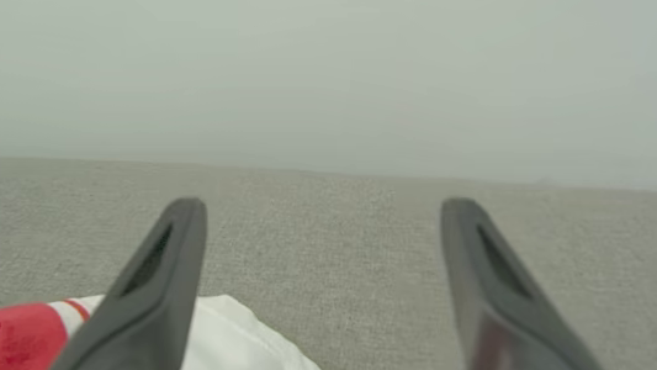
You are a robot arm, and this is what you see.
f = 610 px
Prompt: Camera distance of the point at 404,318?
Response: Depth: 32.2 centimetres.

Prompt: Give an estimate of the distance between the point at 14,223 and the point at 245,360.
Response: The distance is about 25.4 centimetres.

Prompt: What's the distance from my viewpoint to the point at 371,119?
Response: About 61.5 centimetres.

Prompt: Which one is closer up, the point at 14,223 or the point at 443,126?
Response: The point at 14,223 is nearer the lens.

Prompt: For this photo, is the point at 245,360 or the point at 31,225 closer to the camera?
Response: The point at 245,360.

